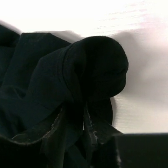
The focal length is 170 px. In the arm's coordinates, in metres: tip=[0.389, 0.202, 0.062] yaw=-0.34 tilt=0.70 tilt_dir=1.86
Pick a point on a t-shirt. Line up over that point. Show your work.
T-shirt: pixel (93, 66)
Spot straight below the gripper: (75, 105)
Gap right in the image ≈ 0.015 m
Gap up in the image ≈ 0.037 m
Image right, in the arm's axes = (cos(yaw), sin(yaw)) = (cos(-0.34), sin(-0.34)) = (0.943, -0.333)
Image up, in the arm's axes = (-sin(yaw), cos(yaw)) = (0.333, 0.943)
Move = gap right × image right + gap up × image up = 0.015 × (0.943, -0.333) + 0.037 × (0.333, 0.943) = (0.026, 0.030) m
Goal = tip + move = (0.389, 0.202) + (0.026, 0.030) = (0.415, 0.232) m
Distance to move = √(0.026² + 0.030²) = 0.040 m
Lined up before the move (within 0.02 m)? 0.040 ≥ 0.02, so no
